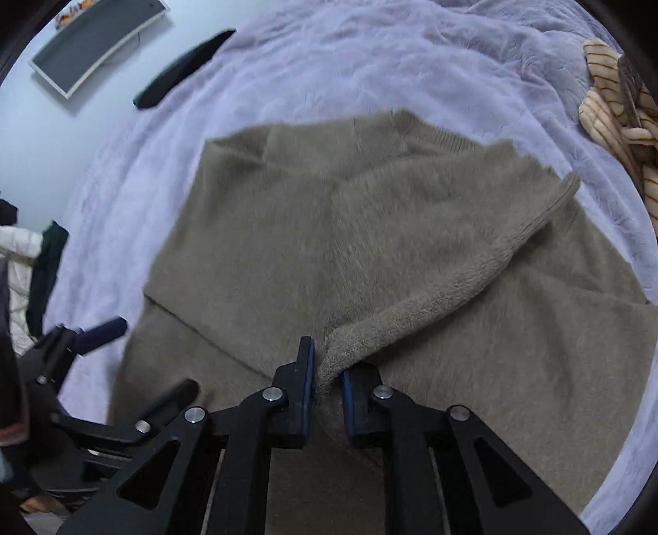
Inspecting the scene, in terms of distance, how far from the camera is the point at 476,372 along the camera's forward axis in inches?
4.17

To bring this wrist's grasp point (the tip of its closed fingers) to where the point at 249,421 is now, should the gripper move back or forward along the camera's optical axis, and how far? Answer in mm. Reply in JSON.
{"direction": "back", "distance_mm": 66}

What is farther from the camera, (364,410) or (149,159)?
(149,159)

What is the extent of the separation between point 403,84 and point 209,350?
29.0 centimetres

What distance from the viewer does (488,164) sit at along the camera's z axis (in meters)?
0.135

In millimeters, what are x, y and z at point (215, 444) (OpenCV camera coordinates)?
(-34, 51, 62)

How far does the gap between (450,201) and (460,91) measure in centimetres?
14.4

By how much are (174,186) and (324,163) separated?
0.176m

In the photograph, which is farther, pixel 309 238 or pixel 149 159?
pixel 149 159

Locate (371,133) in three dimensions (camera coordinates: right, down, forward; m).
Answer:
(0.036, -0.109, 0.163)

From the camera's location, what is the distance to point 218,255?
17.5 cm

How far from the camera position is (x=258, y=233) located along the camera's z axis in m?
0.170

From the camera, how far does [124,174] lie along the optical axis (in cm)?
29.6

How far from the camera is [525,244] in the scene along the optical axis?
0.385 feet

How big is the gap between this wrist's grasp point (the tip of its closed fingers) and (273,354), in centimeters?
3.4

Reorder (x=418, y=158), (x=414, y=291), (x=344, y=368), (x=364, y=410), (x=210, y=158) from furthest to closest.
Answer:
1. (x=210, y=158)
2. (x=418, y=158)
3. (x=414, y=291)
4. (x=344, y=368)
5. (x=364, y=410)

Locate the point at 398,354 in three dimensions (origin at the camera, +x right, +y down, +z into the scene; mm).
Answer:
(38, 37, 120)

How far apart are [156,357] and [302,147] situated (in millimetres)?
209

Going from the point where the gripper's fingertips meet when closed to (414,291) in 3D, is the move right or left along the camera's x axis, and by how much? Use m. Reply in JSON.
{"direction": "right", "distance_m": 0.046}

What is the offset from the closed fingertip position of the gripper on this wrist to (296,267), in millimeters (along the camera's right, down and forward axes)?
(-17, -45, 25)

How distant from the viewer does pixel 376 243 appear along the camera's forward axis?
0.455 ft

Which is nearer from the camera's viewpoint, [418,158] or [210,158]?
[418,158]

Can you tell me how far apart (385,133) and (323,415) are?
0.615 ft

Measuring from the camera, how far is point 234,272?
16.8cm

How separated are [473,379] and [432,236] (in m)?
0.080

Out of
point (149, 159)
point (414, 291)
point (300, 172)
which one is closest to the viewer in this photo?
point (414, 291)

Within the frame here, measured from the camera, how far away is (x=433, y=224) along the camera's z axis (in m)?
0.133
